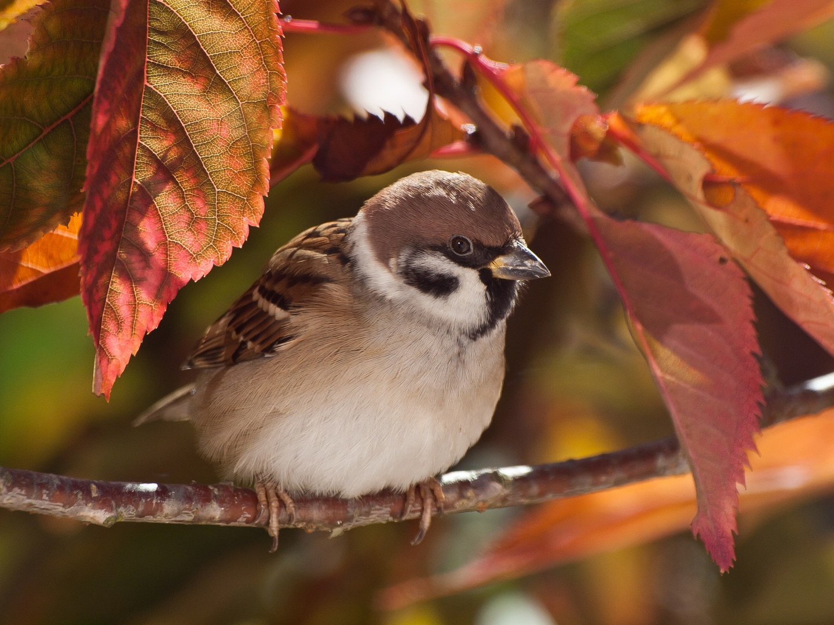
Range to the sparrow at (363, 350)? [cm] Tell me briefly.
22.0 cm or so.
I'd like the distance from the camera to pixel (309, 507). [cm] Tell me briefly.
21.3 cm, roughly.
Tell me the distance from the camera to pixel (113, 289). [cm] Tell me briefly.
Around 15.5 cm.
Can you estimate how far pixel (113, 289) is from the sparrow at (363, 350)? [cm] Tell me briefly.
It's about 7.1 cm.
Pixel (50, 184) is how far from the camera? [cm] Tell me briefly.
Pixel (50, 184) sits about 16.2 cm away.
Estimate the distance between the camera and pixel (460, 365). [cm] Tell me briefly.
Approximately 22.9 cm.
Please estimate how far pixel (50, 184) lies from pixel (309, 507). [cm] Tell me briefly.
About 7.7 cm apart.
